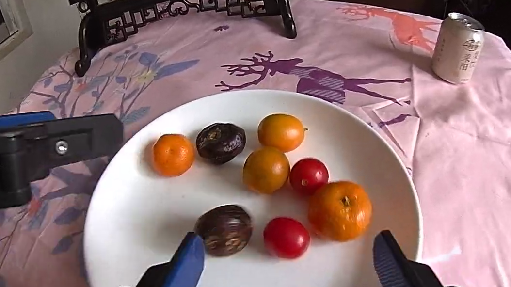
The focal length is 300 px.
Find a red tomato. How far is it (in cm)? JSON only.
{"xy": [285, 237], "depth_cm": 19.3}
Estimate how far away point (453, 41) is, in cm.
32.8
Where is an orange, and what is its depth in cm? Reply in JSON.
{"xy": [339, 209], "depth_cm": 19.6}
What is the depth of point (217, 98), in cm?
28.4
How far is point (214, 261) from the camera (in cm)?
20.6
